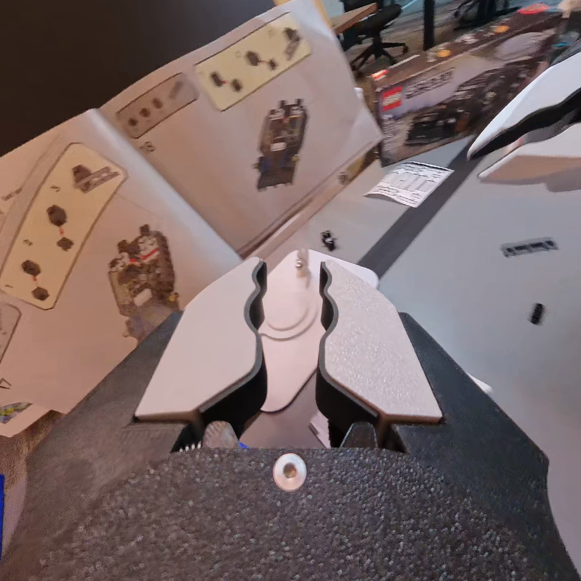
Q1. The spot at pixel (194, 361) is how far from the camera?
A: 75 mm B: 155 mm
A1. A

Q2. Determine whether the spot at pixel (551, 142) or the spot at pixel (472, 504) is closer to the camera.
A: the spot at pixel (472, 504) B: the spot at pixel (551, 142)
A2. A

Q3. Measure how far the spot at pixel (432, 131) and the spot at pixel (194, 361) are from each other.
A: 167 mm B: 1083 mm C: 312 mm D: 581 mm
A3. D

